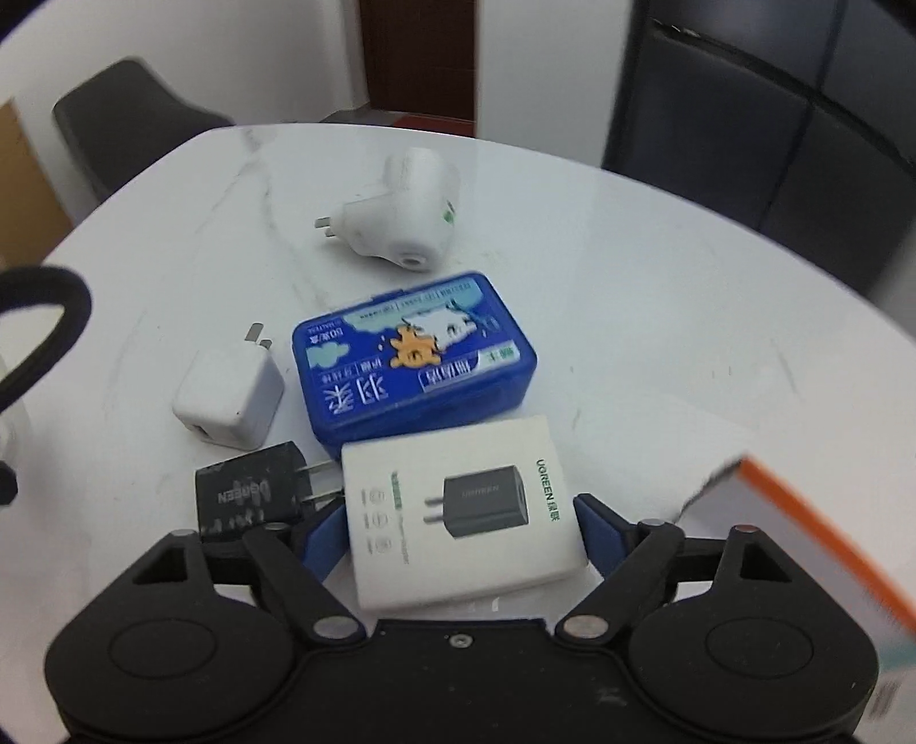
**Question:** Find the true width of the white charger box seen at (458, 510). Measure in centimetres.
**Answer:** Looks like 7.2 cm.

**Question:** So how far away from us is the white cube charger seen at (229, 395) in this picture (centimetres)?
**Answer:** 15.8 cm from the camera.

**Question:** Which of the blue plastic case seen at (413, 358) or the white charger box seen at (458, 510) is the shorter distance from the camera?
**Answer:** The white charger box, I think.

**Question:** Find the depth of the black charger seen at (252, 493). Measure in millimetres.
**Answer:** About 142 mm.

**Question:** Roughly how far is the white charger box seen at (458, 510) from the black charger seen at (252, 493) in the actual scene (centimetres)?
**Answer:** 7.7 cm or so.

